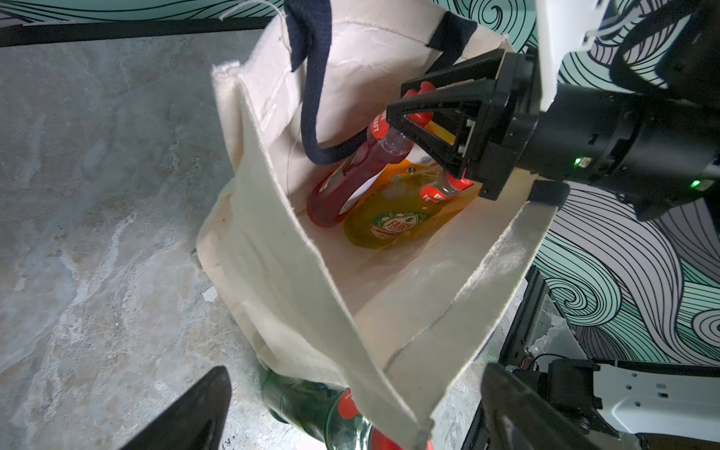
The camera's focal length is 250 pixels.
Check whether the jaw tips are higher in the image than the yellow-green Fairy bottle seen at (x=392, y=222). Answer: No.
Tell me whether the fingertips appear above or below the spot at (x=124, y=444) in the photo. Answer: Above.
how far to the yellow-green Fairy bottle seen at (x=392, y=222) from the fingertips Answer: 23.8 centimeters.
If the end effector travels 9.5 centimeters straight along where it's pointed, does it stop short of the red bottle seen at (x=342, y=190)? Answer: Yes.
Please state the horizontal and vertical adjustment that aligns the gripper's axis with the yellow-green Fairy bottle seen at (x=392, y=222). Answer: Right by 4.8 centimeters, down by 4.9 centimeters.
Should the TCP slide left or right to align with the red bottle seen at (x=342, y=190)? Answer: Left.
